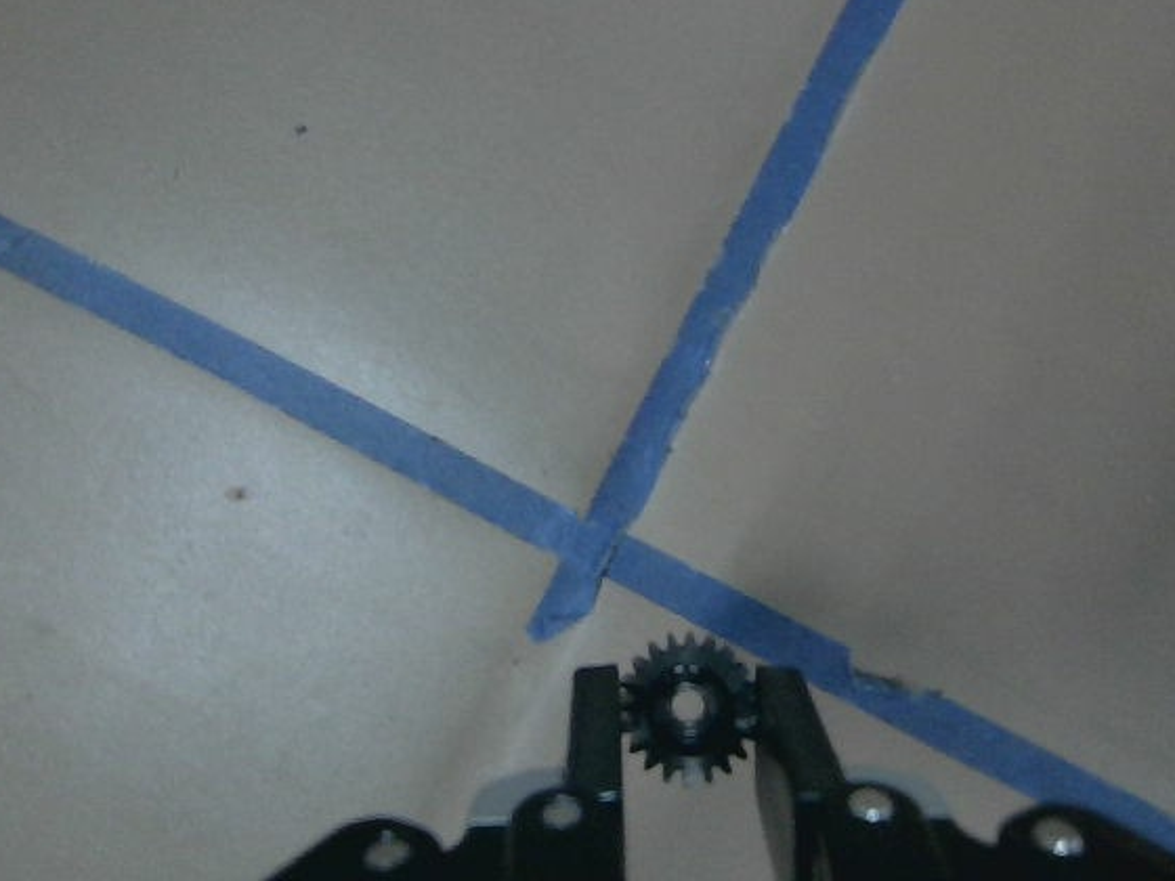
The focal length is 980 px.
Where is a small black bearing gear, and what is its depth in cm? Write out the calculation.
Position in the image: (687, 693)
Endpoints: (685, 641), (693, 783)
Apparent size = √((693 - 685)² + (783 - 641)²) = 142 px
True size ≈ 2.2 cm
Distance from the camera = focal length · true size / apparent size = 980 · 2.2 / 142 = 15.2 cm
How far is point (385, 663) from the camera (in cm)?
20.2
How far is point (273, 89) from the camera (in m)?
0.202
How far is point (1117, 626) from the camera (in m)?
0.192
